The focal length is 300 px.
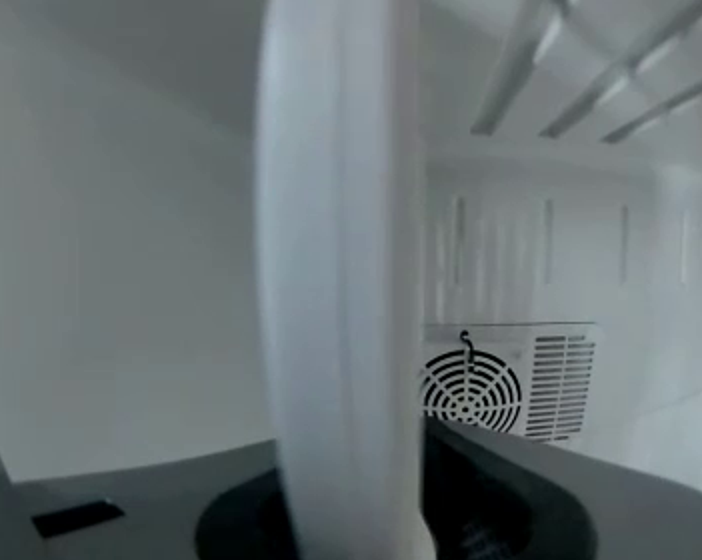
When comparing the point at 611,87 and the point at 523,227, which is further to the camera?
the point at 523,227

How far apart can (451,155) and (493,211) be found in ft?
0.147

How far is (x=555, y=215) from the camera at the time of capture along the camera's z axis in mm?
165

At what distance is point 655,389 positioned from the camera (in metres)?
0.162

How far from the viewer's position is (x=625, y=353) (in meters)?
0.165

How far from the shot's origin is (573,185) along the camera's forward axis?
6.26 inches

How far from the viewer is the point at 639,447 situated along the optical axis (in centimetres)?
17.0

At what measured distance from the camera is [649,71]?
6.1 centimetres

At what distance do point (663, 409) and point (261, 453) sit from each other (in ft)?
0.992

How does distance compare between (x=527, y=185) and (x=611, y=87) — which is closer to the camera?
(x=611, y=87)

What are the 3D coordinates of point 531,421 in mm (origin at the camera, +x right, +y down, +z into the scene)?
(131, 108, 189)

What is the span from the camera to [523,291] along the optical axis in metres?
0.178

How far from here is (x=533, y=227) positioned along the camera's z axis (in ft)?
0.558

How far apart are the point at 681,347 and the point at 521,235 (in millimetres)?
174

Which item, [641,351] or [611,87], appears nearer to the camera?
[611,87]

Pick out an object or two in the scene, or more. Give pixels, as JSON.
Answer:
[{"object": "shelf", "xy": [343, 175]}]

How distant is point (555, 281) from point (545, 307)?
0.062ft

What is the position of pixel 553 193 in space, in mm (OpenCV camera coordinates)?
(128, -57, 163)
